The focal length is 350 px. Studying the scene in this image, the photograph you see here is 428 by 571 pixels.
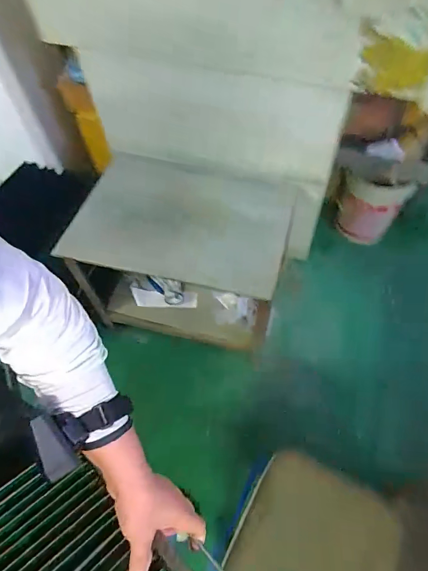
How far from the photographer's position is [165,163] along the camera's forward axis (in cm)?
123.3

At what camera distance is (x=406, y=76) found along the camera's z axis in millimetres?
825

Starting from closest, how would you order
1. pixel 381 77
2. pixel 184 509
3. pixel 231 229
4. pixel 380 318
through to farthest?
pixel 184 509
pixel 381 77
pixel 231 229
pixel 380 318

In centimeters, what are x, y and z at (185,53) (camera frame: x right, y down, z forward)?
(-6.6, -58.3, 97.1)

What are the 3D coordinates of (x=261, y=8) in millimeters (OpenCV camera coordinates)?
(113, -612, 847)

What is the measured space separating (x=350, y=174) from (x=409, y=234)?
1.539 feet

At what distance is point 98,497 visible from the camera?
0.451 m

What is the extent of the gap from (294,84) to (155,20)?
0.367 meters

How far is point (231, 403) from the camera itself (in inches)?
52.01

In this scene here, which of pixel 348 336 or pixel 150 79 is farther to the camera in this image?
pixel 348 336

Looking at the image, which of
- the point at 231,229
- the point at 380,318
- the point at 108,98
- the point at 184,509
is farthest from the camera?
the point at 380,318

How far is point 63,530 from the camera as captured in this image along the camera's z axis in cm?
42.9

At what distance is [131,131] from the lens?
1.244m

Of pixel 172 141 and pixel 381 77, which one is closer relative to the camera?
pixel 381 77

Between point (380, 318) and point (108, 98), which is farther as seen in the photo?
point (380, 318)

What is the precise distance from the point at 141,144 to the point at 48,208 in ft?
1.378

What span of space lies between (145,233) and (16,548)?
772 mm

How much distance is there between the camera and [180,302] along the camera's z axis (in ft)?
4.429

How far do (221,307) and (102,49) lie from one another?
83.6cm

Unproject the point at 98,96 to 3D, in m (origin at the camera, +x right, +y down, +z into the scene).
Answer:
(-0.343, -0.564, 1.174)

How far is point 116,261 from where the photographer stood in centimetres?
97.4

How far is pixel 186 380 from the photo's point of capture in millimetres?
1369

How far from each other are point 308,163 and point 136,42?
57.7 centimetres
